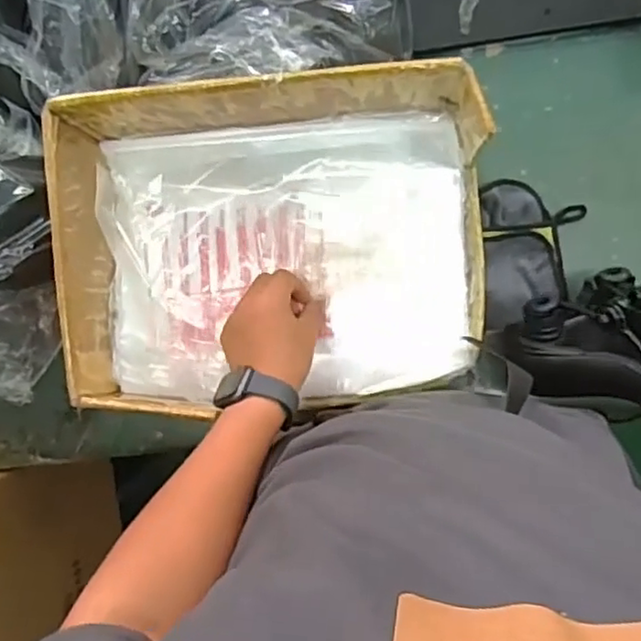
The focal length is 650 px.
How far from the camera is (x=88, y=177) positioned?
661mm

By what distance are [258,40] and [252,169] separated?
165mm

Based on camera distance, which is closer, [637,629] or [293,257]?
[637,629]

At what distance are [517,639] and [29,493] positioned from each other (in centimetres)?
77.5

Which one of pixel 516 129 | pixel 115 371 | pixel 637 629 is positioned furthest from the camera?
pixel 516 129

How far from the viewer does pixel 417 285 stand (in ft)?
2.45

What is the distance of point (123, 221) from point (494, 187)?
434 mm

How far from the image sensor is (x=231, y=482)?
515mm

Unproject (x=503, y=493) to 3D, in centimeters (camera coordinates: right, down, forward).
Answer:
(9.2, 8.7, 32.9)

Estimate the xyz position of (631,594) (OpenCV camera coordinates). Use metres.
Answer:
(0.124, 0.109, 0.263)

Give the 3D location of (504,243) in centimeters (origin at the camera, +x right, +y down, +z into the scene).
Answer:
(21.3, -9.0, 75.9)

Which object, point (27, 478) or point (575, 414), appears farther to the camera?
point (27, 478)

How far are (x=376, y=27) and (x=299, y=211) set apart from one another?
210 millimetres

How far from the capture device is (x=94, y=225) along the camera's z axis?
0.68m

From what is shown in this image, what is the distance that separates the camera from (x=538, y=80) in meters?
0.77

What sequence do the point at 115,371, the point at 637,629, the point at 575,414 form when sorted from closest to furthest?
the point at 637,629, the point at 575,414, the point at 115,371

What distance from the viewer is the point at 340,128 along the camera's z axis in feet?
2.33

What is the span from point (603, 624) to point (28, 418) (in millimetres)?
740

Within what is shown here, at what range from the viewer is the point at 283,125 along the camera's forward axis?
28.12 inches

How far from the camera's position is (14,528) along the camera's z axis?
0.82 meters

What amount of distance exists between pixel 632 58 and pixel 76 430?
811 mm

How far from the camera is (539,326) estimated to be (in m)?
0.68

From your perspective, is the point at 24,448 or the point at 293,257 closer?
the point at 293,257
